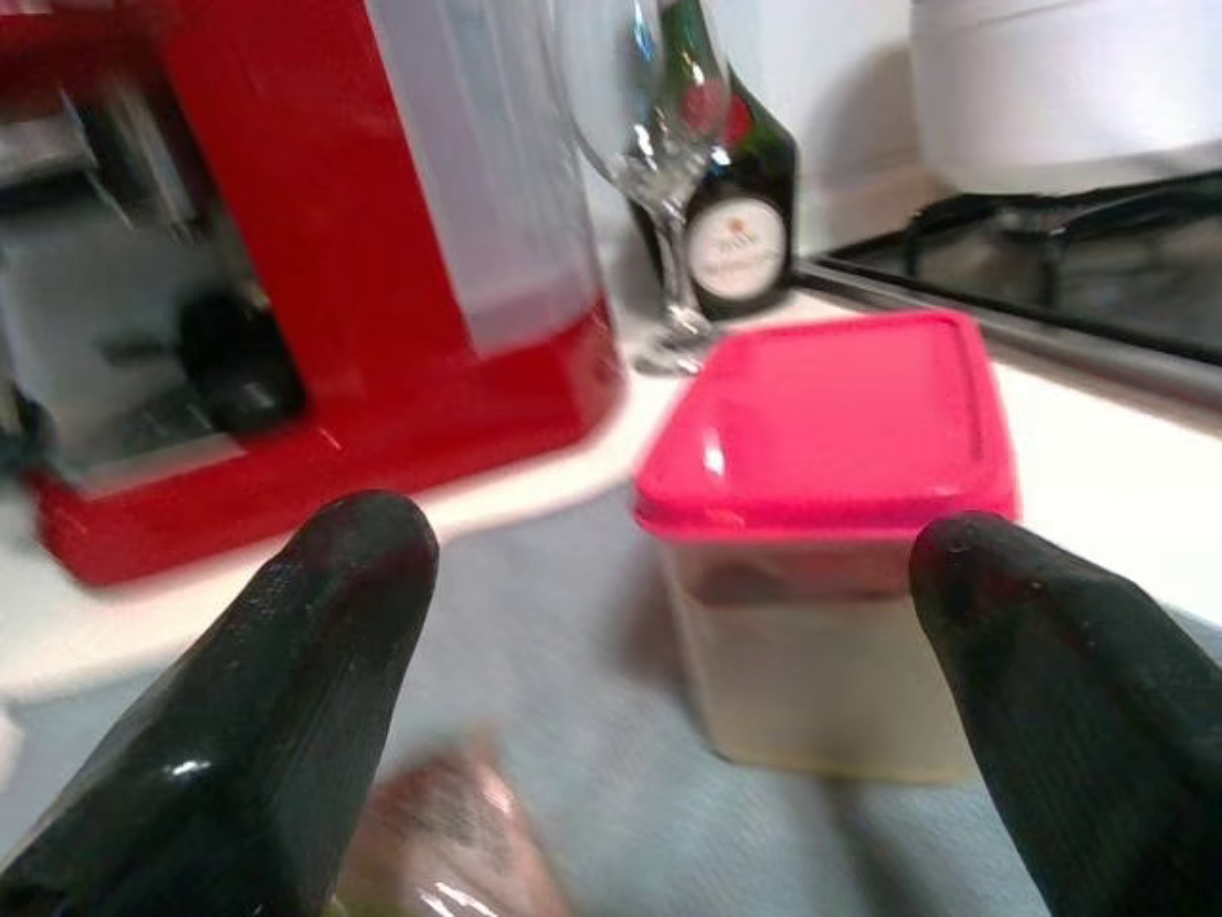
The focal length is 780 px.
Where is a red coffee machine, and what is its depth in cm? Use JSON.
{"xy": [298, 272], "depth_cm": 28.9}
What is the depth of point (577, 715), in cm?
18.1
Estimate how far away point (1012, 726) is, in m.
0.077
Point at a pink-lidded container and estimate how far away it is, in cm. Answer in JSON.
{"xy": [821, 440], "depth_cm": 14.1}
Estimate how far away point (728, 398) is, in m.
0.168
